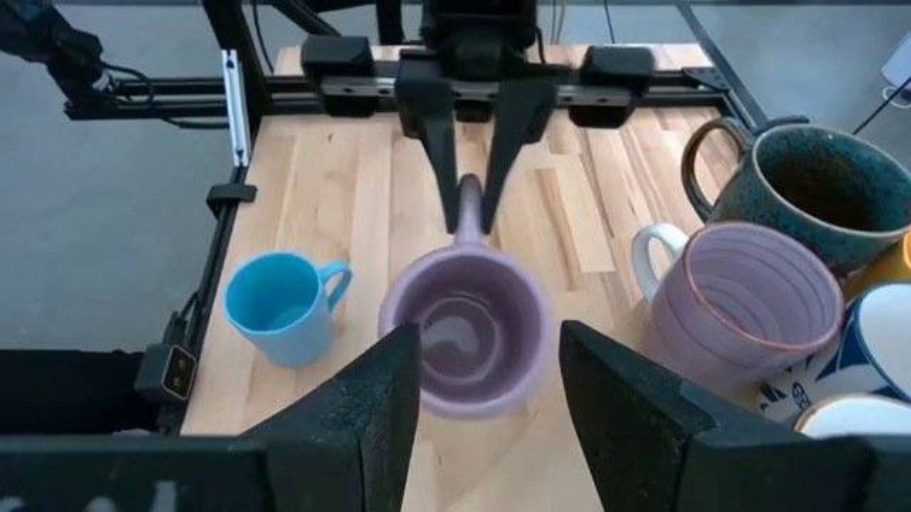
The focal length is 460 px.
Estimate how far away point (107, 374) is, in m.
0.49
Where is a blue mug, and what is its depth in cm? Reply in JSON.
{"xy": [279, 303], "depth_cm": 48.5}
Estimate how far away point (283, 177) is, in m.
0.63
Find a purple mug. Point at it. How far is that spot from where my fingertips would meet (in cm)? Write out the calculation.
Where the fingertips would meet: pixel (496, 337), depth ≈ 10.9 cm
Purple mug: pixel (748, 303), depth ≈ 30.8 cm
Forward = object depth − fingertip depth = 30.8 − 10.9 = 19.9 cm
Right of the fingertips ≈ 18.9 cm
Down from the fingertips ≈ 1.2 cm
Total distance = √(forward² + right² + down²) = √(19.9² + 18.9² + 1.2²) = 27.5 cm
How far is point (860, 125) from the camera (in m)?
2.16
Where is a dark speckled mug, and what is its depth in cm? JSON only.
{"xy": [817, 185], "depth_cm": 33.5}
